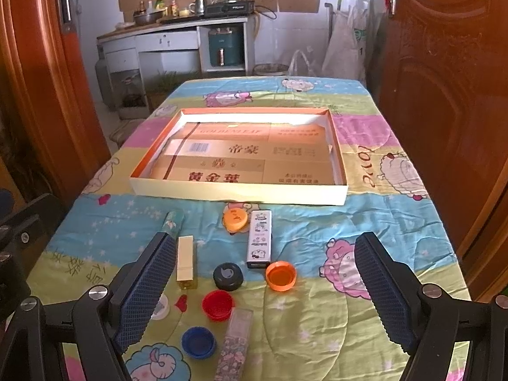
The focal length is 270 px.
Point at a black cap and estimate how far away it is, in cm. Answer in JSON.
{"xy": [227, 276], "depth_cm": 25.1}
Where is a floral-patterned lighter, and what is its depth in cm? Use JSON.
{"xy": [233, 357], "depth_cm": 18.1}
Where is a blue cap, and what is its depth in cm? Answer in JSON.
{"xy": [198, 342], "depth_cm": 20.0}
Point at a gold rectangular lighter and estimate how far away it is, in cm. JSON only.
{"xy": [185, 263], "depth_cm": 26.1}
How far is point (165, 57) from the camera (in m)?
2.031
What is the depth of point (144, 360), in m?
0.182
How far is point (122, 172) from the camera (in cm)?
41.1
